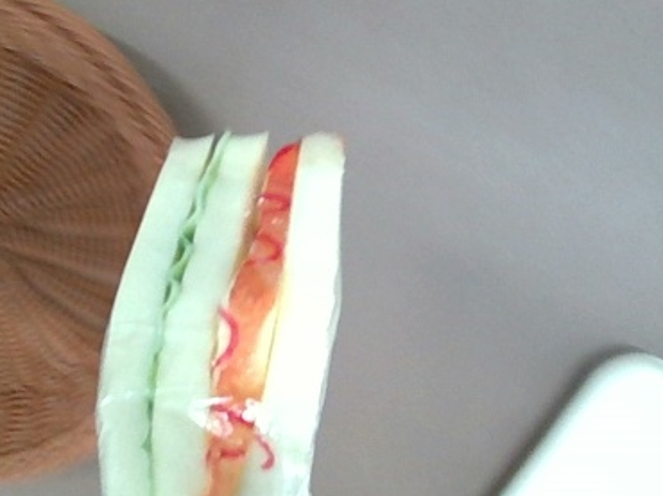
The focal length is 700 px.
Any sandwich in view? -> yes
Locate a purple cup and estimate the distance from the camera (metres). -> I can't answer that: there isn't a purple cup in the photo.
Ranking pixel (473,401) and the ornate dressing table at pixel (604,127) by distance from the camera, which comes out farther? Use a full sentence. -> I can't find the ornate dressing table in this picture.
